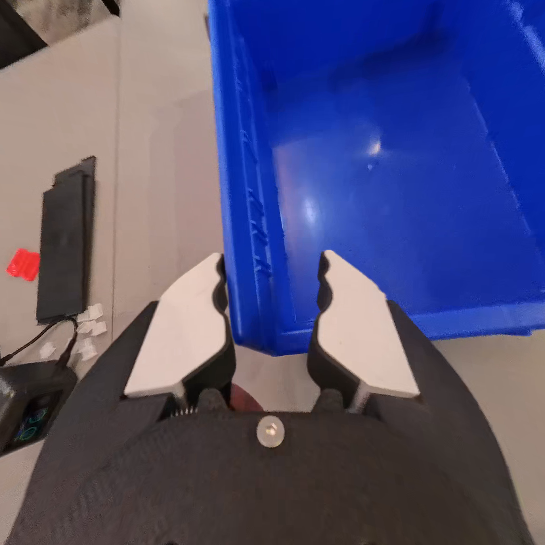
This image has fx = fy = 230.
<question>distance from camera to the point at (329, 62)?
(A) 9 inches
(B) 5 inches</question>
<answer>(A)</answer>
<question>If you measured from the camera, would the point at (208, 138) or the point at (406, 302) be closer?
(A) the point at (406, 302)
(B) the point at (208, 138)</question>
<answer>(A)</answer>
<question>For this image, determine the depth of the point at (75, 237).
(A) 11 inches
(B) 19 inches</question>
<answer>(A)</answer>
<question>Report the point-to-point distance between the point at (406, 302) and the point at (490, 211).
(A) 13 inches
(B) 4 inches
(C) 9 inches
(D) 6 inches</question>
<answer>(B)</answer>
<question>the depth at the point at (95, 341)?
(A) 53 inches
(B) 10 inches
(C) 31 inches
(D) 18 inches</question>
<answer>(B)</answer>
